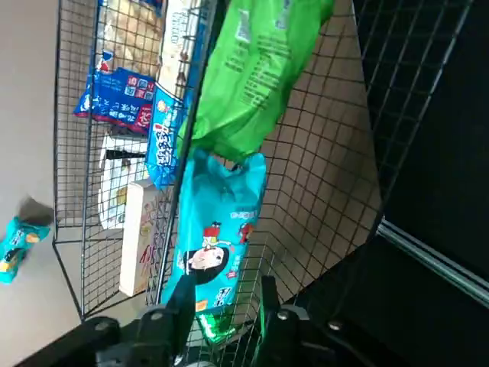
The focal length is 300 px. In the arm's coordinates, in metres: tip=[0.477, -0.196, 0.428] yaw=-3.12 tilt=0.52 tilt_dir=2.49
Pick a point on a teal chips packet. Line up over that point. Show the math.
Teal chips packet: pixel (211, 228)
Going straight down, the gripper lands at: (208, 251)
Offset right in the picture ~ 0.002 m
Offset up in the picture ~ 0.015 m
Picture right, in the arm's axes = (cos(yaw), sin(yaw)) = (cos(-3.12), sin(-3.12)) = (-1.000, -0.022)
Picture up, in the arm's axes = (-sin(yaw), cos(yaw)) = (0.022, -1.000)
Move = offset right * picture right + offset up * picture up = 0.002 * (-1.000, -0.022) + 0.015 * (0.022, -1.000) = (-0.002, -0.015) m
Target = tip + move = (0.477, -0.196) + (-0.002, -0.015) = (0.475, -0.211) m
Length of the move = sqrt((-0.002)**2 + (-0.015)**2) = 0.015 m
Lined up to begin with (within 0.02 m)? 0.015 < 0.02, so yes
